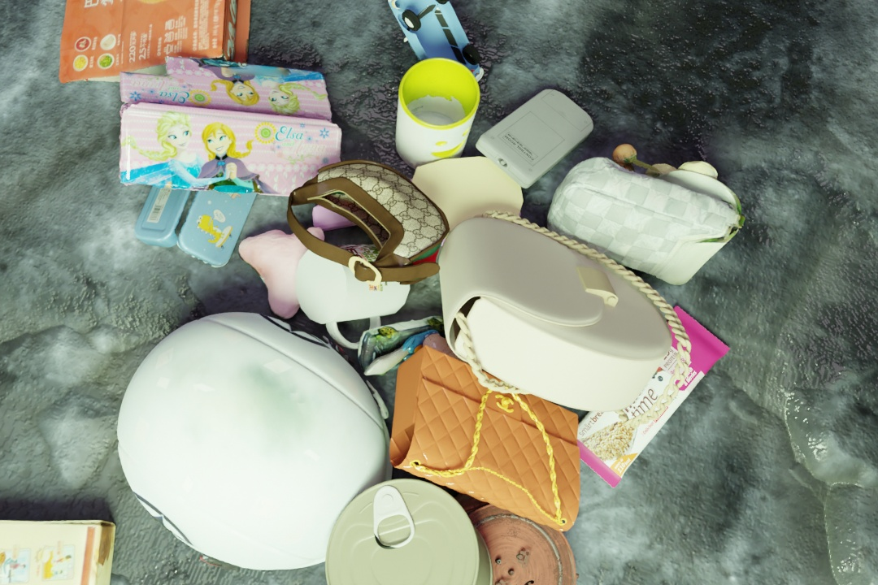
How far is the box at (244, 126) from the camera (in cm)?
78.2
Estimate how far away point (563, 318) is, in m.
0.65
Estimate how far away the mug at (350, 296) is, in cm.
74.9
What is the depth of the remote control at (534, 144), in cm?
82.3
